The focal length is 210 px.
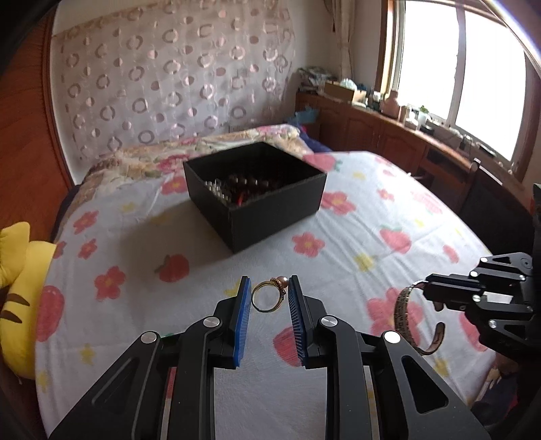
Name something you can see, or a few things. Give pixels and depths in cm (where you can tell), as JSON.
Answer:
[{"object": "bangle", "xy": [404, 314]}, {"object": "wooden cabinet", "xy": [389, 132], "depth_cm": 117.3}, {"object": "yellow plush toy", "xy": [17, 287]}, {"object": "black open box", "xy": [257, 189], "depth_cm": 25.3}, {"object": "patterned curtain", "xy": [169, 73], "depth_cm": 128.1}, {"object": "gold ring", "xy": [269, 296]}]

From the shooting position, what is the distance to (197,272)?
0.19 m

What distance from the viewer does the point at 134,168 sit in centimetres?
87.2

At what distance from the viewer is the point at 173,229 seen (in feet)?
0.75

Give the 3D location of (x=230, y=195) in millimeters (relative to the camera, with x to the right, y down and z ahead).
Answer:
(-50, -43, 253)

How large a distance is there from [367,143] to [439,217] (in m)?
1.35

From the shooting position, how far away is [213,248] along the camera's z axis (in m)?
0.21

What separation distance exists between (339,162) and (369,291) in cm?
29.1

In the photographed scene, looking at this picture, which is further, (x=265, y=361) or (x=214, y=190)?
(x=214, y=190)

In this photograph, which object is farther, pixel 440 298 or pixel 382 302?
pixel 382 302

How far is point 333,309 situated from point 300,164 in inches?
6.90

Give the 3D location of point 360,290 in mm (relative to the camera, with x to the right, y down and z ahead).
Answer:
(87, 58, 181)

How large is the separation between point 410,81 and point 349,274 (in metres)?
2.10

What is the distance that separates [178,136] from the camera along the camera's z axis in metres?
1.73

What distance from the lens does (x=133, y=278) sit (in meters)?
0.17

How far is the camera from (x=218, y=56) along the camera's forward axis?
53.20 inches

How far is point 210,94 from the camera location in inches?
62.80
